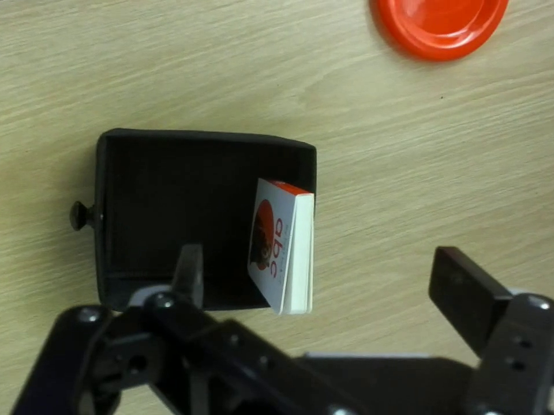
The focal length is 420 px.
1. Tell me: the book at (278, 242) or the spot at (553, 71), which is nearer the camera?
book at (278, 242)
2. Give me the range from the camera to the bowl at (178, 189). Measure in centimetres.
37.8
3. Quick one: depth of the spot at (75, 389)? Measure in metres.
0.080
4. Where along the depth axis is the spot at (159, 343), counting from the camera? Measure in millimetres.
109
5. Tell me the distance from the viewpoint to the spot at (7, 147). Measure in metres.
0.332
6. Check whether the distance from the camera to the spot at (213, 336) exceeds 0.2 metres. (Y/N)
N.
